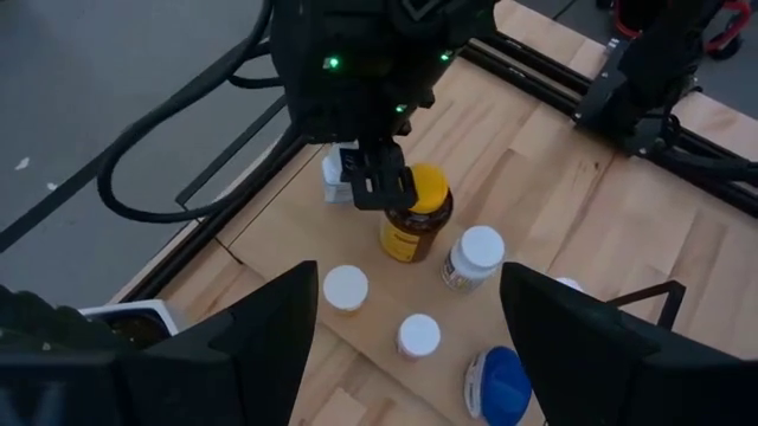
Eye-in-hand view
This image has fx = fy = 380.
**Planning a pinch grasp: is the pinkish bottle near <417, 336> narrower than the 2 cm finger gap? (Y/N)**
N

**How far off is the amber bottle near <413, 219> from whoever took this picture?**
35.6 cm

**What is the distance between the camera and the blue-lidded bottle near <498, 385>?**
33.1 cm

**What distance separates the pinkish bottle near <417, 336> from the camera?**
35.6 cm

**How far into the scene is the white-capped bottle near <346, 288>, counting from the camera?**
38.4 cm

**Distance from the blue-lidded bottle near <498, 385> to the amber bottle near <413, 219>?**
16.2 cm

